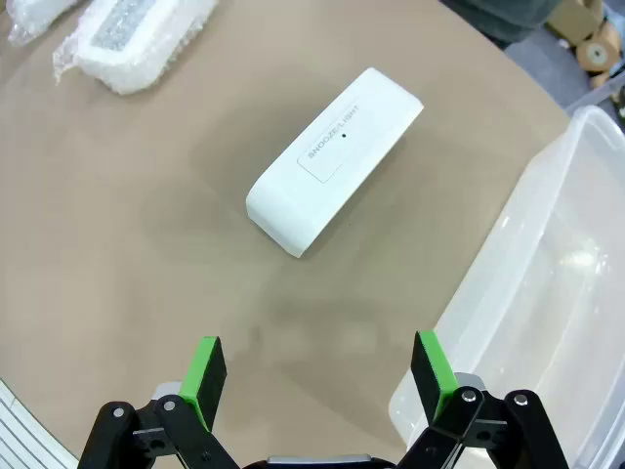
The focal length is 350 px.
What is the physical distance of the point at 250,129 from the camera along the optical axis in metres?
0.276

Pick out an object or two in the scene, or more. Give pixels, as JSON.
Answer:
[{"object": "clear bin", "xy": [547, 294]}]

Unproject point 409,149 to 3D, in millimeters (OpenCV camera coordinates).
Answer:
(84, -82, 296)

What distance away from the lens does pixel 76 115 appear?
25.4cm

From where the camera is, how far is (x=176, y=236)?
0.256 metres

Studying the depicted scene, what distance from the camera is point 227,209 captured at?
0.265m

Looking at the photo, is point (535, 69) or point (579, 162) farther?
point (535, 69)

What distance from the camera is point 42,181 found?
0.795 feet

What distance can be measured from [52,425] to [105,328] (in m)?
0.112

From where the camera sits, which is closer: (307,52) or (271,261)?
(271,261)

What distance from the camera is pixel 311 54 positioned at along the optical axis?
0.295 m

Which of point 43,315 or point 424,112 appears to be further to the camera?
point 424,112

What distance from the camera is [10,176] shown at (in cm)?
23.7

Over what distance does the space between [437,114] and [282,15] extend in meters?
0.178

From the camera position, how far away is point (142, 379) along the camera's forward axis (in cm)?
23.7

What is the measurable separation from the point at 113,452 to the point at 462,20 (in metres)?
0.470

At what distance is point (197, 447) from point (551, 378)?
35.5cm

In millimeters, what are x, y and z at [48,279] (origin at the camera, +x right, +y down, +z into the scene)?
(-217, 31, 234)
